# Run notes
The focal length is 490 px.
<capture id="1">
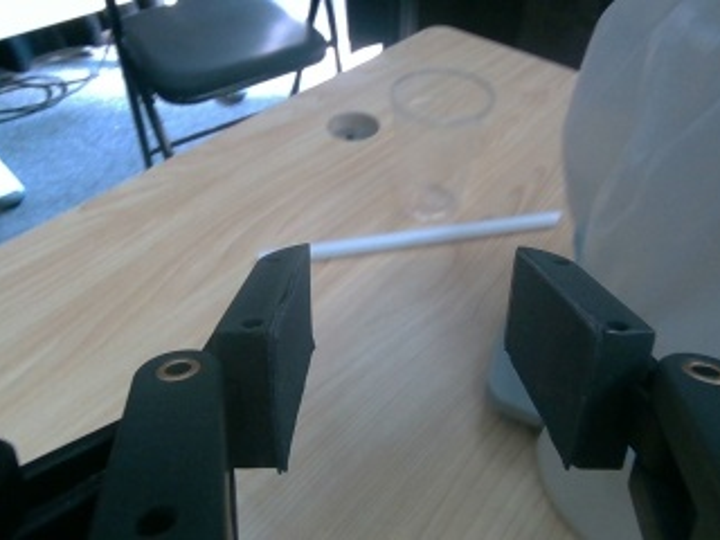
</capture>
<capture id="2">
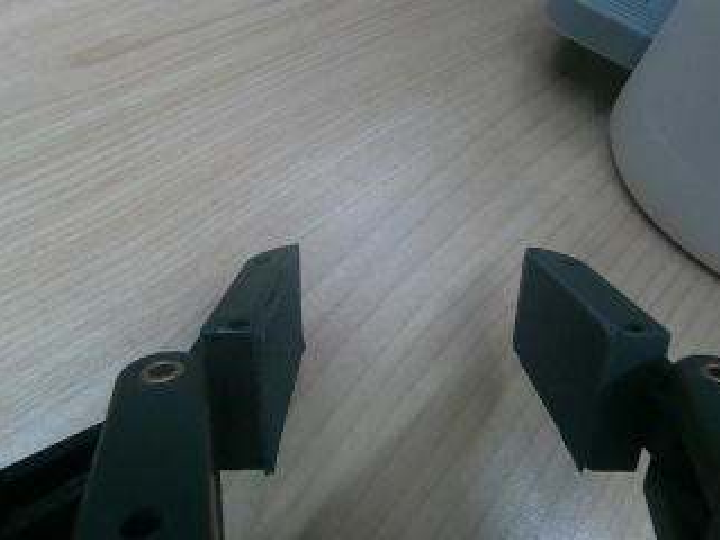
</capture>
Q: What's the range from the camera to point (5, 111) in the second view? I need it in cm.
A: 13.8 centimetres.
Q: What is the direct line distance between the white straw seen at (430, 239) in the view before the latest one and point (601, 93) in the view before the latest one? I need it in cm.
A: 21.5 centimetres.
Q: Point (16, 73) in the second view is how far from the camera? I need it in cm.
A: 14.5 centimetres.
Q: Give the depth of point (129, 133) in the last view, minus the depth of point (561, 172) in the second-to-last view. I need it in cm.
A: -27.8 centimetres.
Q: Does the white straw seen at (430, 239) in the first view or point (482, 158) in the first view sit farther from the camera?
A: Point (482, 158) in the first view.
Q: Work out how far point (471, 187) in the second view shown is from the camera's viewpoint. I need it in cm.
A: 14.2 centimetres.
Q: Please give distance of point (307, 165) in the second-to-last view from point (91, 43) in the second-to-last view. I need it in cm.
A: 197.2 centimetres.
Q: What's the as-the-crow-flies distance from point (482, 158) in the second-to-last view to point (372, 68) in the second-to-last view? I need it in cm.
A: 19.5 centimetres.
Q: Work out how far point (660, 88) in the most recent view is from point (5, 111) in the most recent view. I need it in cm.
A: 17.7 centimetres.
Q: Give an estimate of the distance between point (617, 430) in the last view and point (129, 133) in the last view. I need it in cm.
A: 13.8 centimetres.
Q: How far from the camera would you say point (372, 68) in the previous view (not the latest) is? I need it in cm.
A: 54.5 centimetres.
